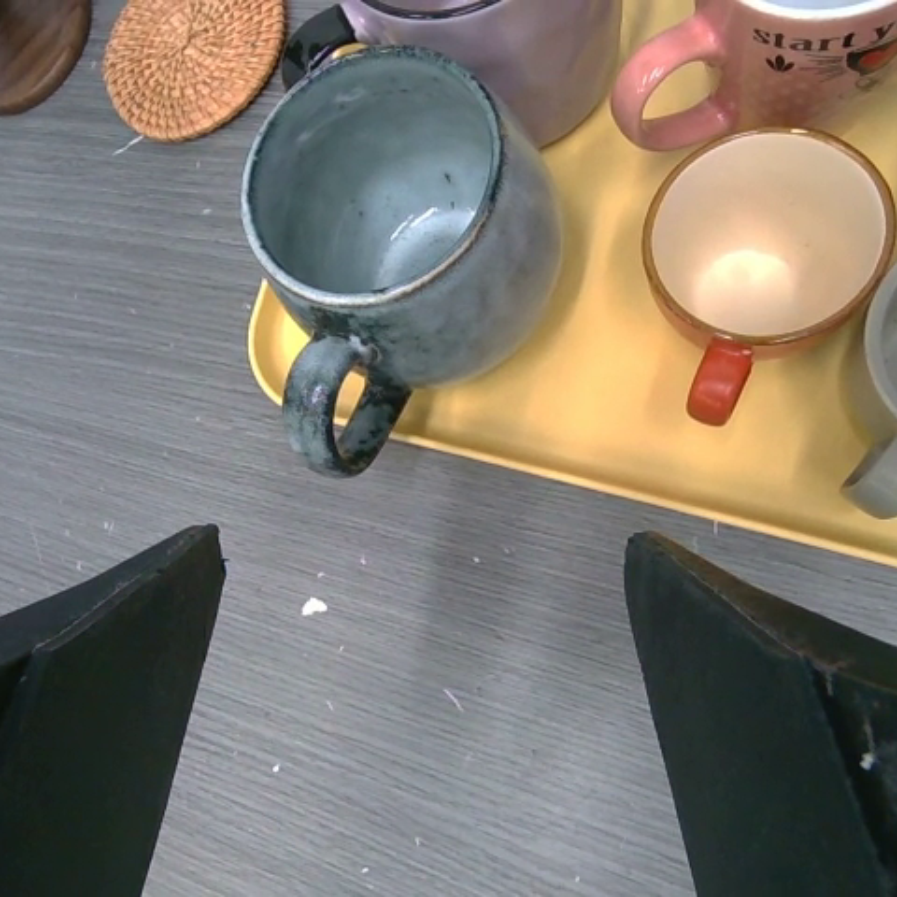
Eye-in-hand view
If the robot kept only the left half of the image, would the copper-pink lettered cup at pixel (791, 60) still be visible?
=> no
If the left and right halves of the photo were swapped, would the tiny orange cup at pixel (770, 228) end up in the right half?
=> no
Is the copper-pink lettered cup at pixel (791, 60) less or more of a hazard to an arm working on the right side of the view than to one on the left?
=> more
